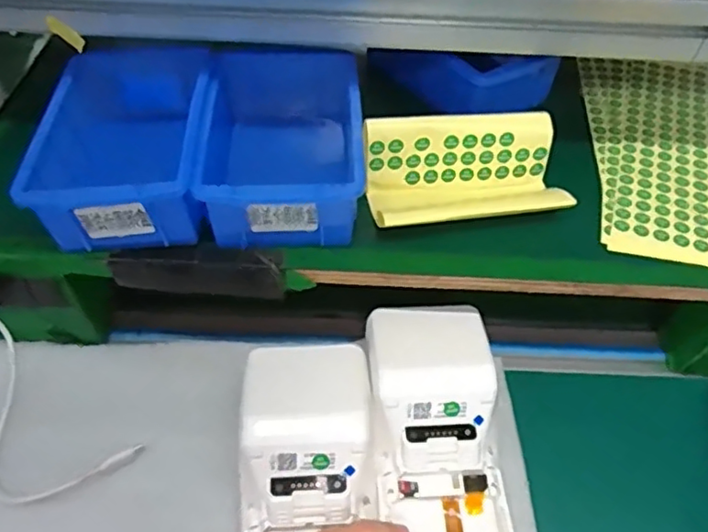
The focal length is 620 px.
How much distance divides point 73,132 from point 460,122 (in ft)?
0.821

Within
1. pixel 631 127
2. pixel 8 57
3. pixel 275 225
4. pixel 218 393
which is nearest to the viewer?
pixel 275 225

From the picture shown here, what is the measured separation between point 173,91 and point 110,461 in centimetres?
25.8

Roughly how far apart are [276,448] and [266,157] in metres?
0.204

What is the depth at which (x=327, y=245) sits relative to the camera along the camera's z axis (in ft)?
1.241

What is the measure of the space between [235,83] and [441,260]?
190mm

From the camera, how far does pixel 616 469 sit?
42.0 cm

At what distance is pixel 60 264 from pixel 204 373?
11.7 centimetres

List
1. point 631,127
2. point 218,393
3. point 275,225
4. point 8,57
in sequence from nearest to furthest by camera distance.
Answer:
point 275,225, point 218,393, point 631,127, point 8,57

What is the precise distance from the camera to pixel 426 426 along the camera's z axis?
1.234 ft

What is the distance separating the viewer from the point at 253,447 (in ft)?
1.153

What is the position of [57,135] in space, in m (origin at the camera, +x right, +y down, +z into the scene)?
(-0.185, -0.082, 0.386)

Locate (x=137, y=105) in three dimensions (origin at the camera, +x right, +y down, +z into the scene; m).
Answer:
(-0.154, -0.114, 0.440)

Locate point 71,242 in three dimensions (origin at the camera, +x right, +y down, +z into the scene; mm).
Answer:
(-170, -14, 372)

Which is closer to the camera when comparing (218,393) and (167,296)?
(218,393)

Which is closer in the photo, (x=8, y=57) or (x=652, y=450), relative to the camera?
(x=652, y=450)

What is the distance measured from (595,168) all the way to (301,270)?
221 mm

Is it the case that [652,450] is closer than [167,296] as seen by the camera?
Yes

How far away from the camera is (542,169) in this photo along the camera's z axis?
1.372 ft

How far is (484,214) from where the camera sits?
389 millimetres

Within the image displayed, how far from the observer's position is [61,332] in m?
0.439

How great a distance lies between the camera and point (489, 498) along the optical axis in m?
0.377

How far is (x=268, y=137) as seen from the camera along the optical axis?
44.4 centimetres
